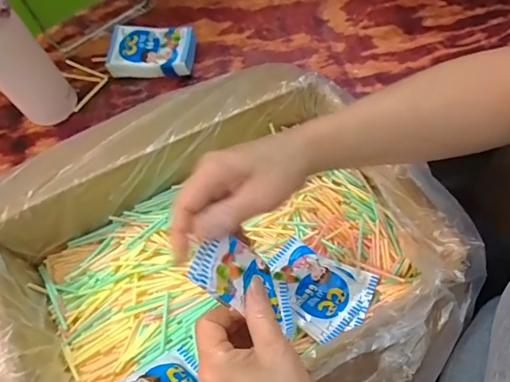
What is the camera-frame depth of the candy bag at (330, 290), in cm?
44.9
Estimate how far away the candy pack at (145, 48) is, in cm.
58.4
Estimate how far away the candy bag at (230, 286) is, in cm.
33.1
